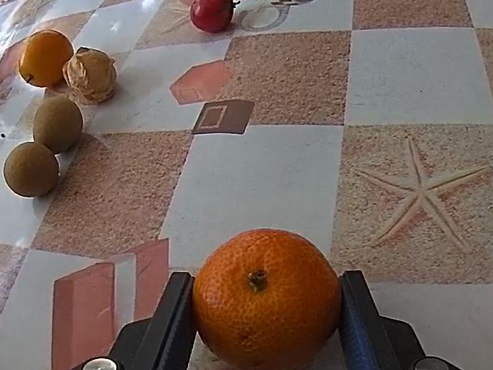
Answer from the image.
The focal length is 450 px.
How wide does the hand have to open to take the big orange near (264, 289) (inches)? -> 1.4
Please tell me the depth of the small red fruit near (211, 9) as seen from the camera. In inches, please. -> 9.1
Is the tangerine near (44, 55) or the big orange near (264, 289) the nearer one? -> big orange
